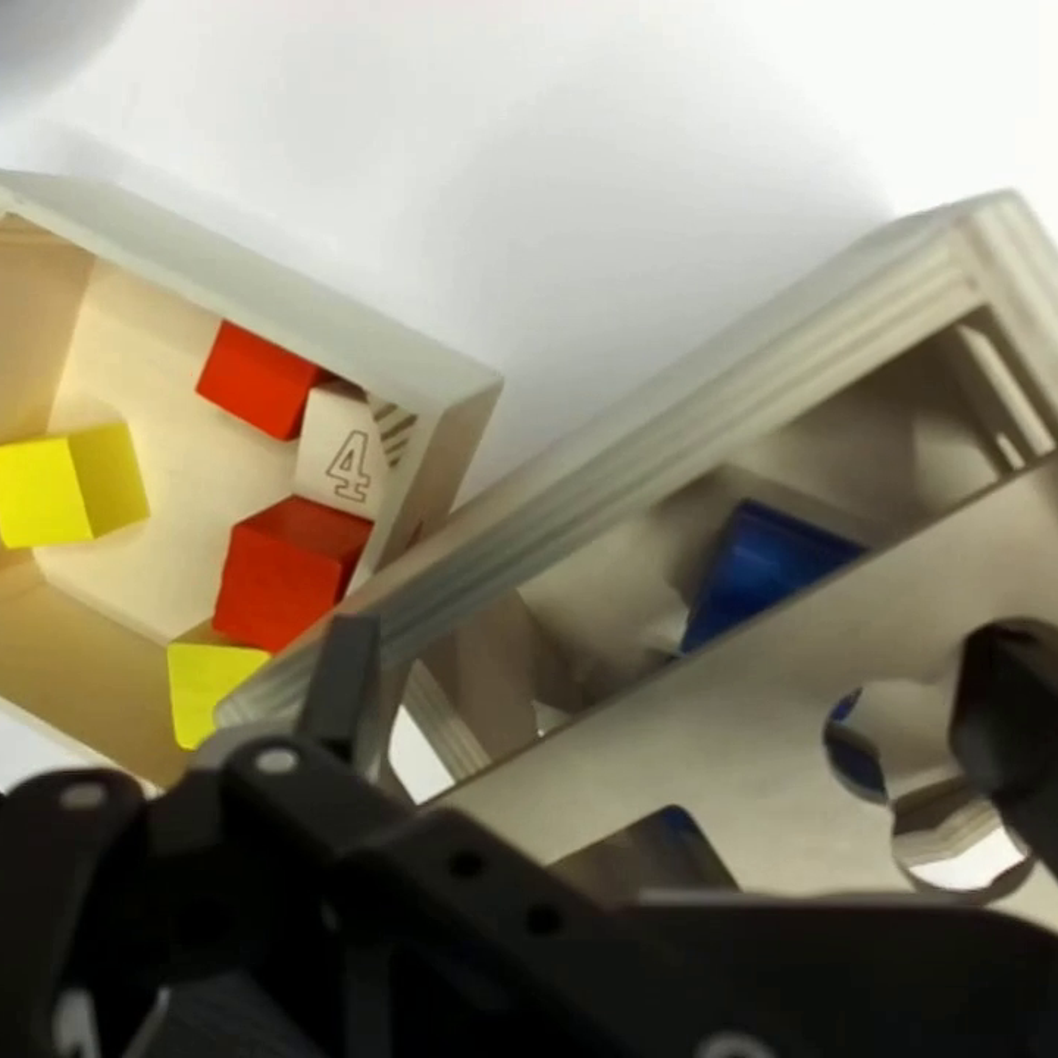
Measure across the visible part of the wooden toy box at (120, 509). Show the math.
True size ≈ 13.8 cm
Opposite edges: (22, 712), (247, 251)
Size in the image = √((247 − 22)² + (712 − 251)²) = 513 px
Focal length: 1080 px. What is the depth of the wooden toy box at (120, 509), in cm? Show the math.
Depth = focal length × true size / size in the image = 1080 × 13.8 / 513 = 29.1 cm
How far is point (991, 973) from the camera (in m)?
0.087
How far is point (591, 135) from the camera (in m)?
0.276
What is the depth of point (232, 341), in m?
0.290
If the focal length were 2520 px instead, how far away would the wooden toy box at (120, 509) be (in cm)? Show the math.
Depth = focal length × true size / size in the image = 2520 × 13.8 / 513 = 67.8 cm
